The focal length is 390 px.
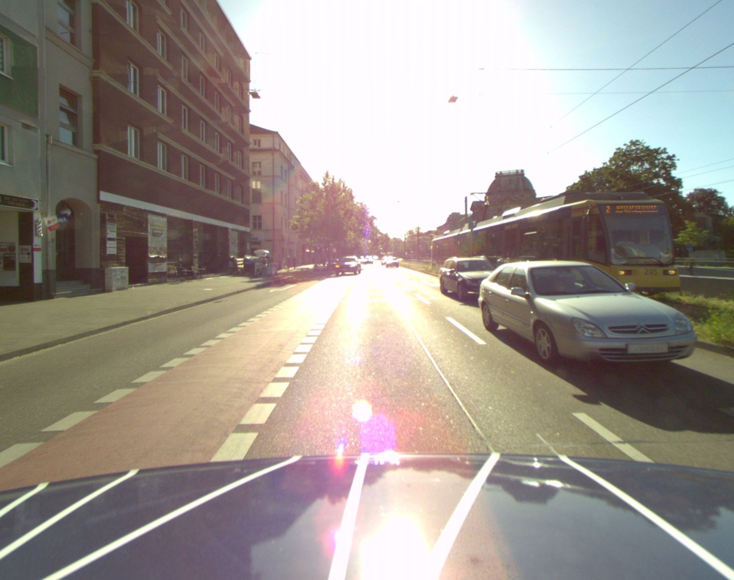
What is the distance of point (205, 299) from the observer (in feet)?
51.2

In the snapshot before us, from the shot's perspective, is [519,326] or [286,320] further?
[286,320]

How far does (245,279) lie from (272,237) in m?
21.7

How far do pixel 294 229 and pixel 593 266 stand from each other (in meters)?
47.2

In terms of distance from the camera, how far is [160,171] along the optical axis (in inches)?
797

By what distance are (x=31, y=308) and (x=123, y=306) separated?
8.60ft

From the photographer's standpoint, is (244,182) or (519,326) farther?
(244,182)

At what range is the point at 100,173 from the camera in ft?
52.4

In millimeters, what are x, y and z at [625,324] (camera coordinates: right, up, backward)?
(3198, -419, -4821)

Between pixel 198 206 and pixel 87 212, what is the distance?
9.86m

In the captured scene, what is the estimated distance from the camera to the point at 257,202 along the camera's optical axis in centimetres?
4809

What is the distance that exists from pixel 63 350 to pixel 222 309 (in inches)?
230

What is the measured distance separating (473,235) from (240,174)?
2148cm

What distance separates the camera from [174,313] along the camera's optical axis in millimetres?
12302

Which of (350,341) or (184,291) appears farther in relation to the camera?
(184,291)

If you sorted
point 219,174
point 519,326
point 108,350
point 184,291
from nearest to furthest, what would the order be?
1. point 519,326
2. point 108,350
3. point 184,291
4. point 219,174

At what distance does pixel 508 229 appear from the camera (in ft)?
55.2

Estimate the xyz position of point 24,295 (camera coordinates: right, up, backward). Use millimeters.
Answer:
(-11860, -177, -13354)

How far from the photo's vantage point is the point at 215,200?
91.3ft

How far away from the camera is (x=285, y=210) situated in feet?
169

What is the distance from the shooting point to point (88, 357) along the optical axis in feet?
23.8

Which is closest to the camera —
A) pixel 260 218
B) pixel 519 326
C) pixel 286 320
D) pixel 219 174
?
pixel 519 326

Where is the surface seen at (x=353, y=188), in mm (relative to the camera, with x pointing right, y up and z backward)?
(-2250, 16965, -62892)
